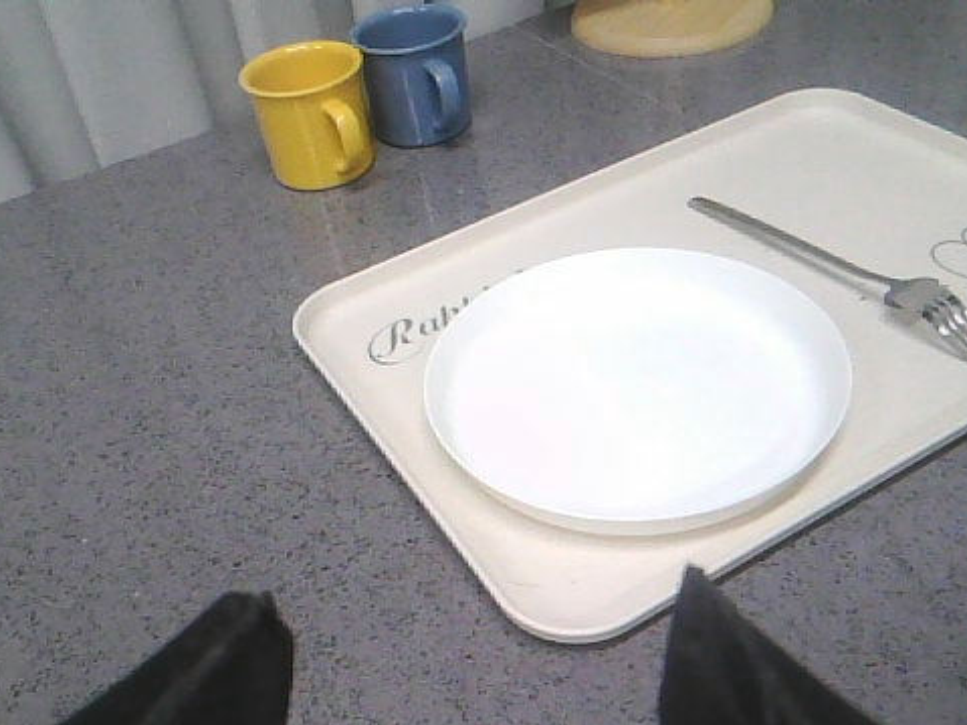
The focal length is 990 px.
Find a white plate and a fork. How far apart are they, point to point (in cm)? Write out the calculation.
White plate: pixel (624, 392), depth ~ 44.3 cm
Fork: pixel (921, 293), depth ~ 45.9 cm
Difference in the image plane ~ 14.6 cm
Depth difference = 45.9 - 44.3 = 1.6 cm
Total distance = sqrt(difference in the image plane**2 + depth difference**2) = sqrt(14.6**2 + 1.6**2) = 14.7 cm
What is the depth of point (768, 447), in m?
0.407
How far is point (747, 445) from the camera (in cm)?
41.0
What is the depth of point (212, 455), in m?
0.455
